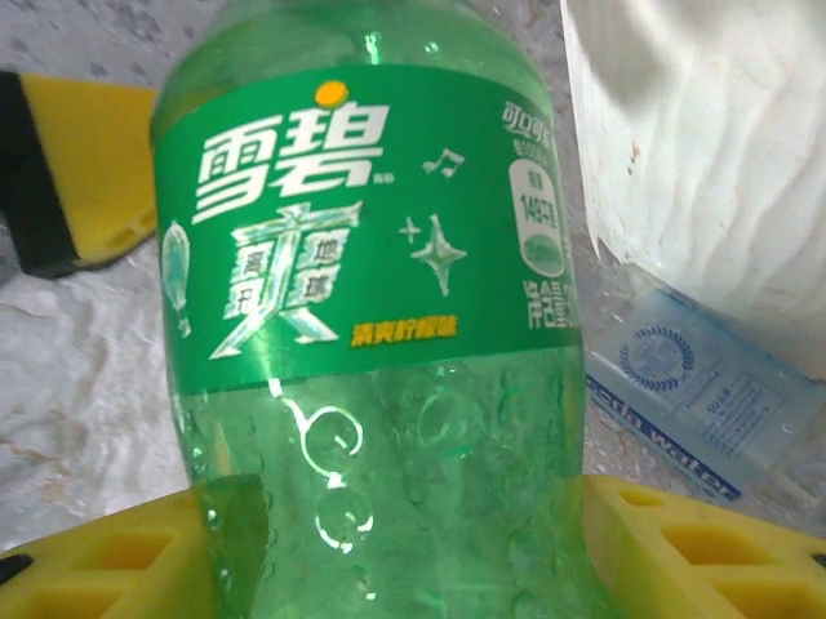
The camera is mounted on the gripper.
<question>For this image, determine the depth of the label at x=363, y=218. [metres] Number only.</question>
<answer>0.058</answer>
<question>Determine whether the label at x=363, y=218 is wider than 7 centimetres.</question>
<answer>No.</answer>
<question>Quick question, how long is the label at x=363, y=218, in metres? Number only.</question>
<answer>0.057</answer>
